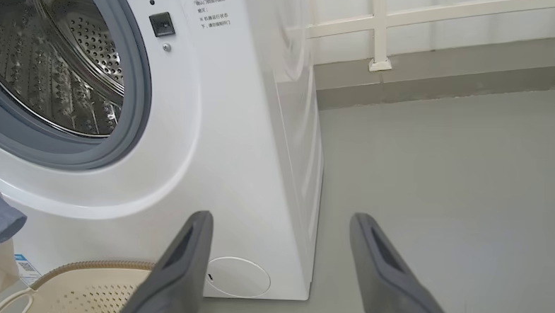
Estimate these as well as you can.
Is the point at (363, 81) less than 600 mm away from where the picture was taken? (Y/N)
N
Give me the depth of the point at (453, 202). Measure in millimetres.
Along the camera's viewing axis, the point at (453, 202) is 702 mm out.
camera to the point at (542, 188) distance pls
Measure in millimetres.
The estimated depth of the point at (542, 188) from the camera is 686 mm.
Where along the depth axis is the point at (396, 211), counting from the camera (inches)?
The estimated depth of the point at (396, 211) from the camera is 28.2 in.
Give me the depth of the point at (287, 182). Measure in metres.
In camera coordinates, the point at (287, 182) has a depth of 0.448 m.
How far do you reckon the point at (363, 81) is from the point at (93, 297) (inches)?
The segment joining the point at (363, 81) and the point at (93, 297) has a length of 35.4 in.
